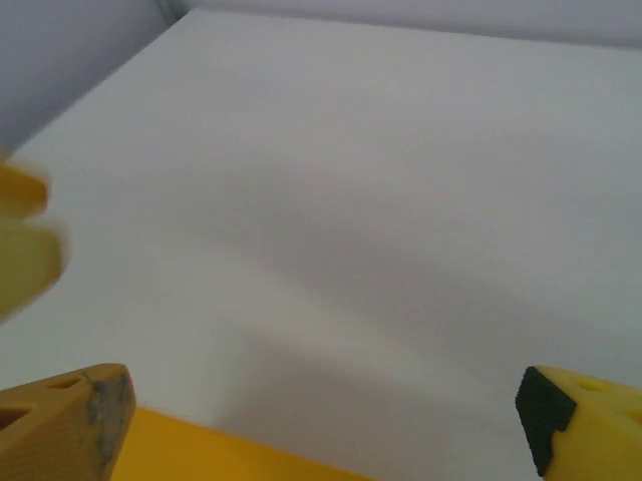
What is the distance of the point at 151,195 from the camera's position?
0.42 metres

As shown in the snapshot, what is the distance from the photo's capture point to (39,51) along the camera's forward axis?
58.7 cm

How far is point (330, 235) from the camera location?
1.112 feet

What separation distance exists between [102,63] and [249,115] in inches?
15.16

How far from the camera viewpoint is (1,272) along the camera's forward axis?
0.09m

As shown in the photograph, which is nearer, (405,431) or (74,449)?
(74,449)

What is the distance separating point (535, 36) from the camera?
0.44 meters

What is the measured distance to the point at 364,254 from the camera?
0.32 metres

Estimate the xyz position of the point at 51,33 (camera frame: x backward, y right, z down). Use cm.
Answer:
(-59.3, -41.5, -31.6)

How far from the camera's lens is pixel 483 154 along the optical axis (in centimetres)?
35.3

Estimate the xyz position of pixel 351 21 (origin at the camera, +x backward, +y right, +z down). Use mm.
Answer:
(-544, 40, -306)

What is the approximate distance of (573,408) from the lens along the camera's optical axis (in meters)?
0.07

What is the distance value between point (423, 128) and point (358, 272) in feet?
0.56

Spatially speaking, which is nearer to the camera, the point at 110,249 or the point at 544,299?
the point at 544,299

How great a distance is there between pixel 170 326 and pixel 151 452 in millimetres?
94

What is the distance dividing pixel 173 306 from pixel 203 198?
0.395 feet

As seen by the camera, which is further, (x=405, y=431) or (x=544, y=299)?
(x=544, y=299)

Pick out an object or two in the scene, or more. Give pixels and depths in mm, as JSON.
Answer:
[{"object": "box", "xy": [201, 456], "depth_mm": 258}]
